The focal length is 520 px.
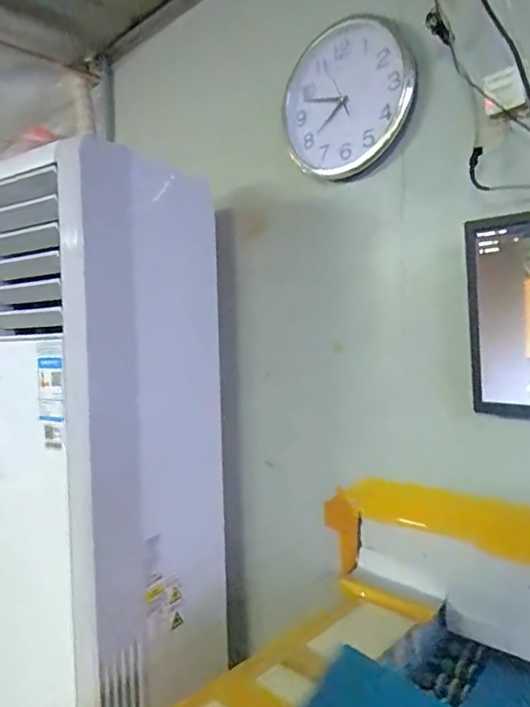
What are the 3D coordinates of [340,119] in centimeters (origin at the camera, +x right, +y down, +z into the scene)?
(14.0, -43.7, 96.9)

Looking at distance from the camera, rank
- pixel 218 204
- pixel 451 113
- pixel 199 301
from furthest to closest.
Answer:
pixel 218 204 → pixel 199 301 → pixel 451 113

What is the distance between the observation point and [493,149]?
2.639 ft

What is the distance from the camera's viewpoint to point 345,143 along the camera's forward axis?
3.171 feet

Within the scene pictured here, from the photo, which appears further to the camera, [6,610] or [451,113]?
[6,610]

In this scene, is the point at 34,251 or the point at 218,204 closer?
the point at 34,251

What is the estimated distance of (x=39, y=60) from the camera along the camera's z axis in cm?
137.3

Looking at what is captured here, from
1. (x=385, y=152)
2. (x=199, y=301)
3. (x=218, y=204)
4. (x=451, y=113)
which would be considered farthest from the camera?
(x=218, y=204)

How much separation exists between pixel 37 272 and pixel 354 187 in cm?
61.8

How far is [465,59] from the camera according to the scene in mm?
800

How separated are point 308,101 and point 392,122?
0.19m

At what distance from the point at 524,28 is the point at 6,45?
3.860 ft

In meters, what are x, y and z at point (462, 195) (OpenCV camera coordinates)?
(0.340, -0.273, 0.893)

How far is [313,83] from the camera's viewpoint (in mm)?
988

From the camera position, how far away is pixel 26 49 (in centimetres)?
129.8

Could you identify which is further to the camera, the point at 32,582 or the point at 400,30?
the point at 32,582

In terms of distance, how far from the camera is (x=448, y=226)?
36.17 inches

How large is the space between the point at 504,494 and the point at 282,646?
1.455ft

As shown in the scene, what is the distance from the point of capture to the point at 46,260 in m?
0.91

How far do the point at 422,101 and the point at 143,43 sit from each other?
82.0 centimetres

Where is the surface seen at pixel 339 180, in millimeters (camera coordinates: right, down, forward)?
(147, -341, 1023)

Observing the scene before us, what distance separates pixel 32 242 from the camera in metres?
0.92

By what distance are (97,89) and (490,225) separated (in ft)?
4.16
